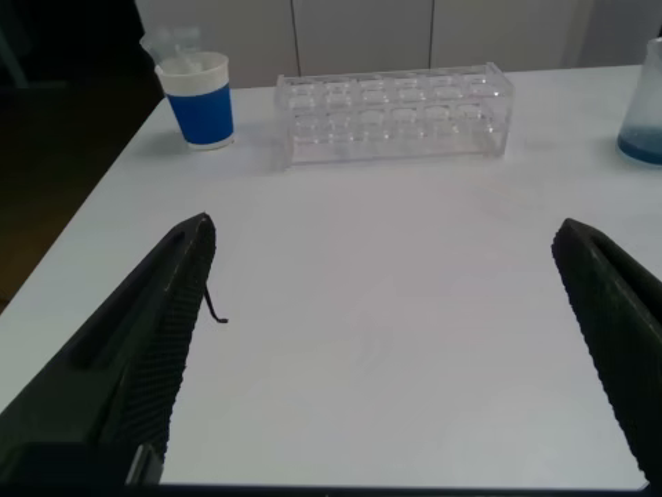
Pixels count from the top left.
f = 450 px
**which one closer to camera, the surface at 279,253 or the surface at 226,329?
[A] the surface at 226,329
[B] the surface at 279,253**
A

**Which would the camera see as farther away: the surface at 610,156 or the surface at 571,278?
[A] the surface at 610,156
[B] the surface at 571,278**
A

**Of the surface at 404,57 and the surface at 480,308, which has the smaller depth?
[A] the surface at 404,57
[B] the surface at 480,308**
B

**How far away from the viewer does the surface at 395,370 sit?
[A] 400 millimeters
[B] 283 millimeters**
B

